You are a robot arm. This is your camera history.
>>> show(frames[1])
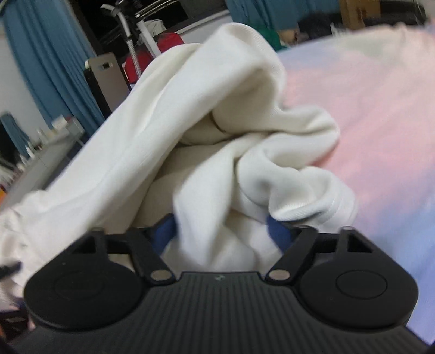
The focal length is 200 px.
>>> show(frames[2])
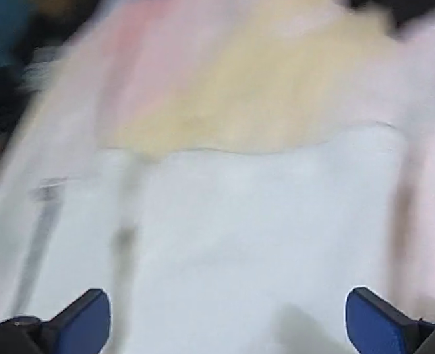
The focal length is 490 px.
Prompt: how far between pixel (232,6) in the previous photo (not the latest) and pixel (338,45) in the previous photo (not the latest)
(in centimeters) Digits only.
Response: 115.2

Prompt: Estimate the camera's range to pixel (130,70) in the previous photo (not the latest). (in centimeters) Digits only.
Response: 100.8

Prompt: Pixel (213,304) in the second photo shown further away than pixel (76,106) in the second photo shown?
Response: no

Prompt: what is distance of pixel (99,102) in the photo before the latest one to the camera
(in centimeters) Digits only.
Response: 74.9

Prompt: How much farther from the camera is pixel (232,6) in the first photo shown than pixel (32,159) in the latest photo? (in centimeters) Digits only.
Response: 41.7

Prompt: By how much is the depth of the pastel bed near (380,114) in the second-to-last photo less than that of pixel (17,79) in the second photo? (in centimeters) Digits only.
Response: 118.9

